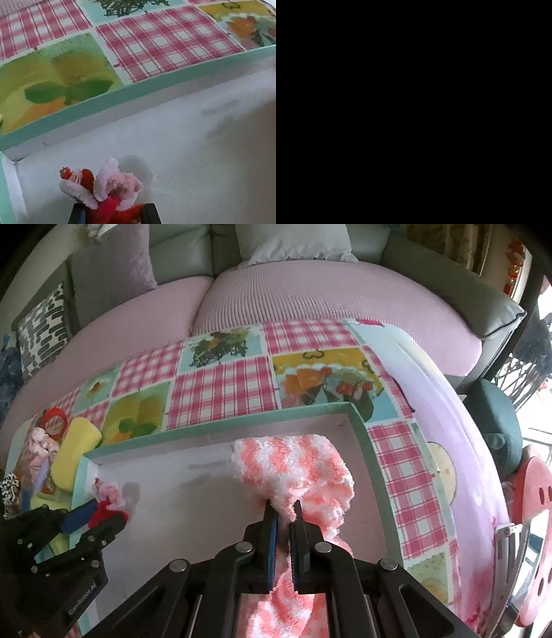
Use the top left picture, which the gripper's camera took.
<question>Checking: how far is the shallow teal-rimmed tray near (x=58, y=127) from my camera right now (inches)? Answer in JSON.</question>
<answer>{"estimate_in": 5}</answer>
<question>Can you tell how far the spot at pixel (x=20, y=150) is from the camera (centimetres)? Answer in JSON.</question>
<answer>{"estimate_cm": 13}</answer>
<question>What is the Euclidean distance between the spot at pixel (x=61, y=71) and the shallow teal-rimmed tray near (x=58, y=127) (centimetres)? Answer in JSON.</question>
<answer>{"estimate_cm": 7}</answer>
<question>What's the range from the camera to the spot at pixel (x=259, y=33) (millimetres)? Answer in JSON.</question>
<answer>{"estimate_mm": 238}</answer>
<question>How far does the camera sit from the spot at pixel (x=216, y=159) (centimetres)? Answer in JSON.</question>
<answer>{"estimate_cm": 15}</answer>
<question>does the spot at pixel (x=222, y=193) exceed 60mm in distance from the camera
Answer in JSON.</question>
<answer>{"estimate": true}</answer>
